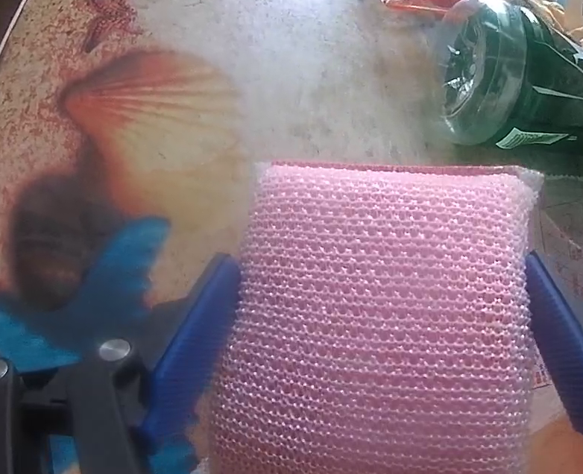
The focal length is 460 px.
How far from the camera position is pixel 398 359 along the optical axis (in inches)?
3.97

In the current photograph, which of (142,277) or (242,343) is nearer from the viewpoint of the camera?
(242,343)

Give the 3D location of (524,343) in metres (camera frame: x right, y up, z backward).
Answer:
(0.052, -0.027, -0.095)

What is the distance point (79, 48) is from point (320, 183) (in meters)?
0.144

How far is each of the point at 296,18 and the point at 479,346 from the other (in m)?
0.194

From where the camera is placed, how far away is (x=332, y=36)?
223 millimetres

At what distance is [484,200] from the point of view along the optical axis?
0.110 meters

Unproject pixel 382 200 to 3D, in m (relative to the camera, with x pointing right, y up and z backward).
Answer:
(0.024, 0.010, -0.119)

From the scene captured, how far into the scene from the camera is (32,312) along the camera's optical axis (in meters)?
0.147

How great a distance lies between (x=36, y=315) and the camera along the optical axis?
0.147 m

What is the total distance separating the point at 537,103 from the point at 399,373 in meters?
0.131

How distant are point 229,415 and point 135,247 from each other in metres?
0.080

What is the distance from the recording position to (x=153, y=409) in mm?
76

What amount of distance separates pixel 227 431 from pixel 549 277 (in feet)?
0.279

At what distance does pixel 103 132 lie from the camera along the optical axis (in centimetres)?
17.7

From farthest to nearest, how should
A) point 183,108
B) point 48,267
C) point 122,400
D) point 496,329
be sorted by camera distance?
point 183,108 → point 48,267 → point 496,329 → point 122,400

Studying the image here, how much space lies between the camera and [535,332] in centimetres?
9.6

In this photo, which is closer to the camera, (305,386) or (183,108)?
(305,386)

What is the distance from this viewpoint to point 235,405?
0.108 metres

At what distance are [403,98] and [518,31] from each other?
72 mm

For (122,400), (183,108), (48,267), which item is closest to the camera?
(122,400)

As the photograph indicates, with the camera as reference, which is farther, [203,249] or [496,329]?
[203,249]

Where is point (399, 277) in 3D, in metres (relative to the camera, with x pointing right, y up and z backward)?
(0.025, -0.010, -0.108)
